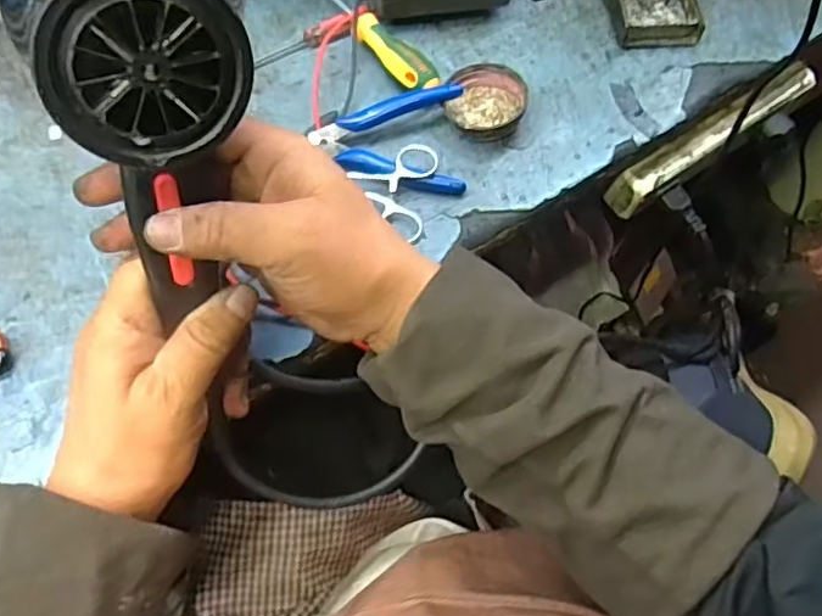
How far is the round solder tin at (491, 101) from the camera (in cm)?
51.0
